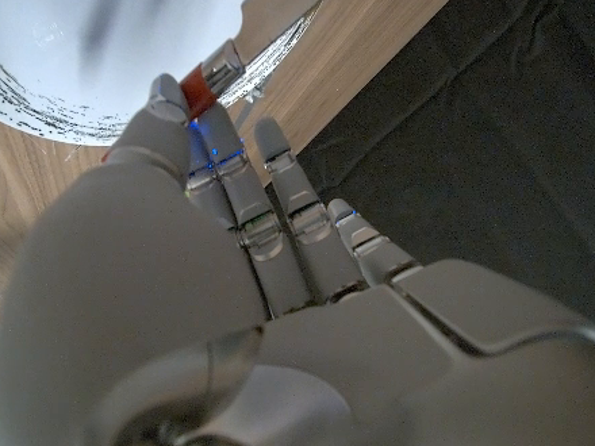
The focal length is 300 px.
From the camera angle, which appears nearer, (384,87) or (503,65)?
(503,65)

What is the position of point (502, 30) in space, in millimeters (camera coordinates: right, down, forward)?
(244, -214, 411)

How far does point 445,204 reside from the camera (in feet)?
1.73

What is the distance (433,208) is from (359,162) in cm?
15.5

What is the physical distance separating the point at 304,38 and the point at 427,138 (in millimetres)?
281

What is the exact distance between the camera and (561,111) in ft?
1.32

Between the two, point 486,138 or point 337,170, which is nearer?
point 486,138

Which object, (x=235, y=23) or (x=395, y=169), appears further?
(x=395, y=169)

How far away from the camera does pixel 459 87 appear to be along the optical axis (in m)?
0.46

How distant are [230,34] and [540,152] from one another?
1.325 ft

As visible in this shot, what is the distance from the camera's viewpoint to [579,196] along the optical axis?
0.42 m

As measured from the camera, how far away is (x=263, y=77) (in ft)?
0.99

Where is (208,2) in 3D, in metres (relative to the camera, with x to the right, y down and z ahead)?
(-0.063, -0.141, 0.207)

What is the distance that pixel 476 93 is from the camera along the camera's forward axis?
450 millimetres

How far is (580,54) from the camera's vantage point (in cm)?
37.7

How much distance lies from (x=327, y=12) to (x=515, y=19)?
0.25 meters

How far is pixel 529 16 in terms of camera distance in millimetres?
392
